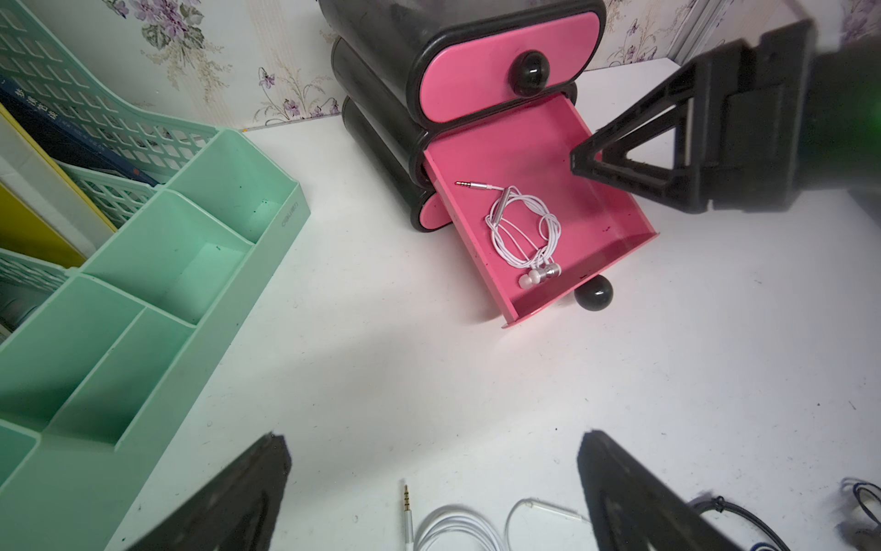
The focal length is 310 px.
In its own frame, the gripper should go toward the dark blue book located at (84, 155) by 32.6 cm left and 4.9 cm up.
To be level with the dark blue book located at (84, 155), the gripper must still advance 24.0 cm.
